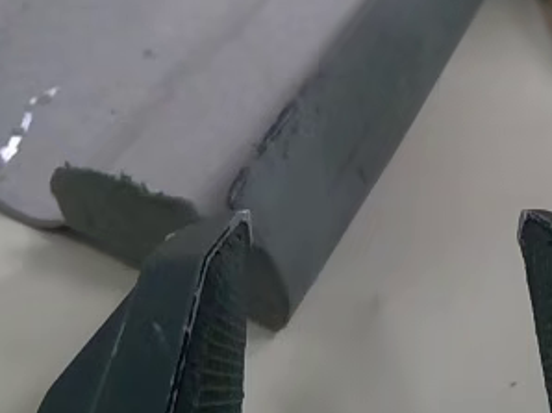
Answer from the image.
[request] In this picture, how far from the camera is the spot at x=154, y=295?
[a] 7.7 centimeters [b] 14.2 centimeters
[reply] a
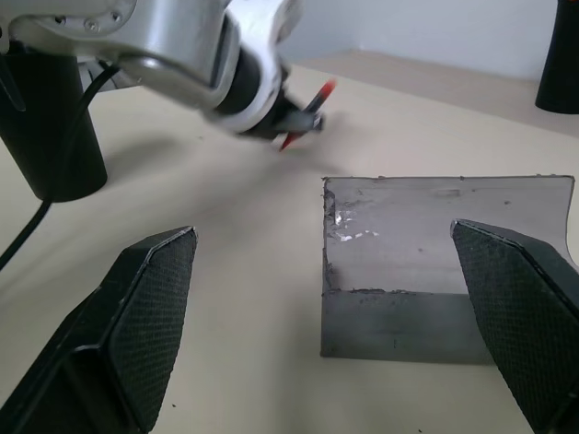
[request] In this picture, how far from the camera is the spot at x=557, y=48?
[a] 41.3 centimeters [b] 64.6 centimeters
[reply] a
